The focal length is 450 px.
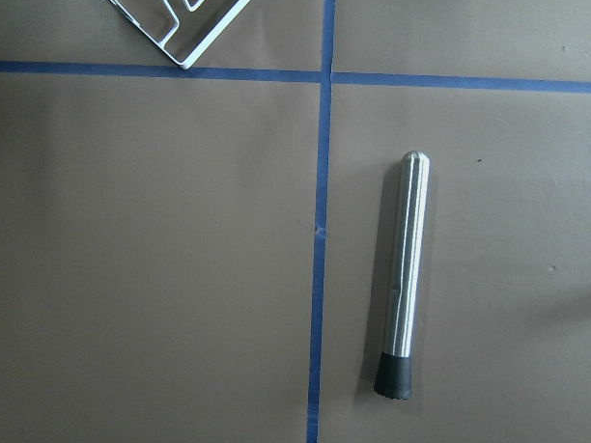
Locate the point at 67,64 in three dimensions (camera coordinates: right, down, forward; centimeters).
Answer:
(-19.6, -13.5, 38.7)

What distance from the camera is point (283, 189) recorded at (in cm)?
39.0

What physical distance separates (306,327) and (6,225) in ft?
0.904

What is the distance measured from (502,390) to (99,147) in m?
0.411

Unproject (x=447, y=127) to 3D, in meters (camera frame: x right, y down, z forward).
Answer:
(0.132, -0.081, 0.387)

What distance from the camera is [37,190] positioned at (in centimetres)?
39.1

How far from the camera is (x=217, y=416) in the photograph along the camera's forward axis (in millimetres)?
396

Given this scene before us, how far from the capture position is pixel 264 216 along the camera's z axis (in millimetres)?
391

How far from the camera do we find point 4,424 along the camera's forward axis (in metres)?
0.395

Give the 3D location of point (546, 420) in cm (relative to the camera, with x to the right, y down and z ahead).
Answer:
(22.2, 17.7, 39.4)

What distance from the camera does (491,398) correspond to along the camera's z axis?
39.4cm

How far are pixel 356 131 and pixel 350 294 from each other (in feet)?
0.466

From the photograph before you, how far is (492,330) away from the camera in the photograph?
1.287 feet

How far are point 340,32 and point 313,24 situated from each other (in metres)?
0.024

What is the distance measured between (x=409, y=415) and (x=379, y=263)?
0.453 ft

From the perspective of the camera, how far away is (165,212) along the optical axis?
0.391 metres

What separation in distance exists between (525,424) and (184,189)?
0.365 m

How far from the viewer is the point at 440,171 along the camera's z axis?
1.275ft
